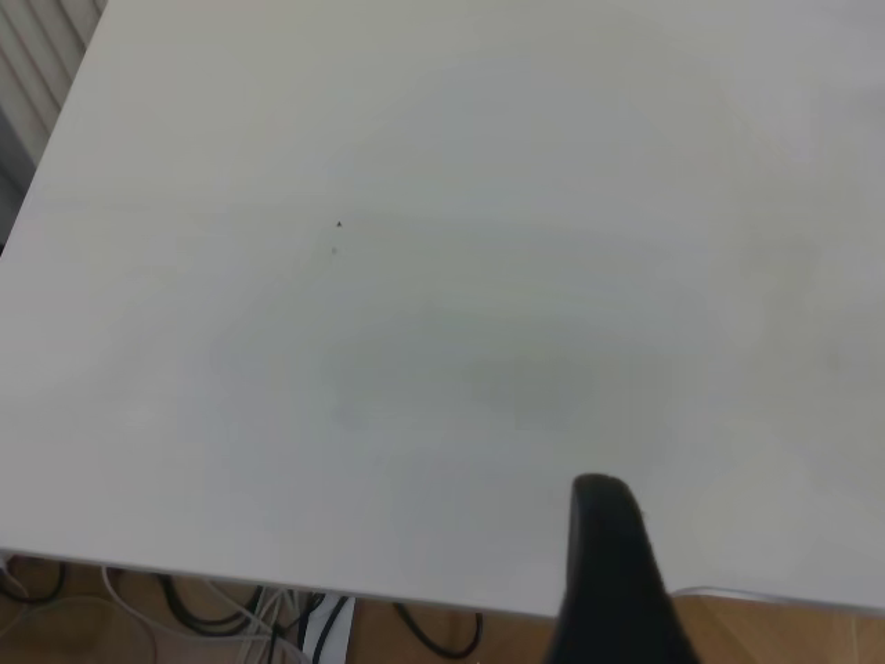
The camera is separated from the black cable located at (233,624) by one hundred twenty-four centimetres.
